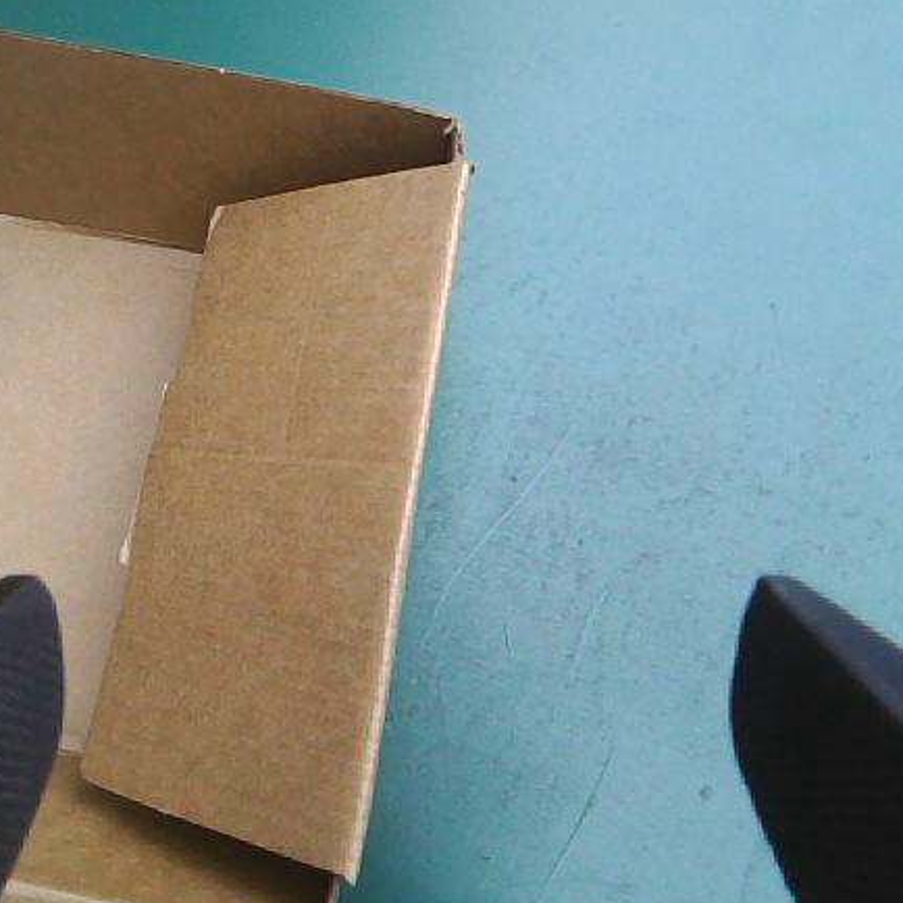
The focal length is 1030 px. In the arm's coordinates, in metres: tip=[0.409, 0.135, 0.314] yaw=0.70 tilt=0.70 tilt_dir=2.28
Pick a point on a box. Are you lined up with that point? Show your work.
Box: at (67, 234)
Spot straight below the gripper: (385, 690)
Error right in the image ≈ -0.122 m
Error up in the image ≈ 0.168 m
Image right, in the arm's axes = (cos(yaw), sin(yaw)) = (cos(0.70), sin(0.70)) = (0.765, 0.644)
Image up, in the arm's axes = (-sin(yaw), cos(yaw)) = (-0.644, 0.765)
Move = error right × image right + error up × image up = -0.122 × (0.765, 0.644) + 0.168 × (-0.644, 0.765) = (-0.202, 0.050) m
Goal = tip + move = (0.409, 0.135) + (-0.202, 0.050) = (0.207, 0.185) m
Distance to move = √((-0.202)² + 0.050²) = 0.208 m
Lined up (within 0.02 m)? 0.208 ≥ 0.02, so no
